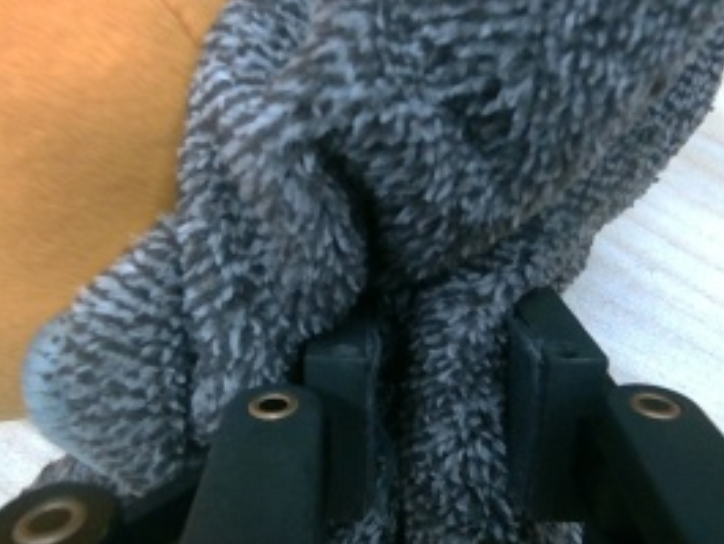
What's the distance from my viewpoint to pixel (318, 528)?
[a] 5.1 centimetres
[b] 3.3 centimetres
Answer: a
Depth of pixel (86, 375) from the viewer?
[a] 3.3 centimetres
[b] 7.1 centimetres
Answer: b
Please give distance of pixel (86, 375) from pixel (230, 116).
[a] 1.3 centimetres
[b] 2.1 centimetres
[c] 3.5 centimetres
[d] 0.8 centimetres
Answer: c
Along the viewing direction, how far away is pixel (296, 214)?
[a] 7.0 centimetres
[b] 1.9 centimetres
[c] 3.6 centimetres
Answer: a
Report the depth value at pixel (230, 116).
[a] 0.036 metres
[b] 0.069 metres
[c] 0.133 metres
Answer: b
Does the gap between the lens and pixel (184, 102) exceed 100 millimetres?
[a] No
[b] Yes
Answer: a
